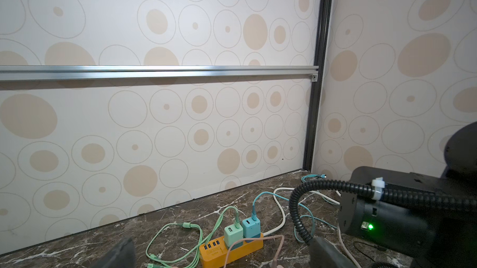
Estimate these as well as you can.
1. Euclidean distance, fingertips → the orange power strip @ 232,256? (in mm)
366 mm
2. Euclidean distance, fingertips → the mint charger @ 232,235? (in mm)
326 mm
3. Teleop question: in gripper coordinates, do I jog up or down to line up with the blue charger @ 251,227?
down
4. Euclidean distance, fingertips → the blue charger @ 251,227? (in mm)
348 mm
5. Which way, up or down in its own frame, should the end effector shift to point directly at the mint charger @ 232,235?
down
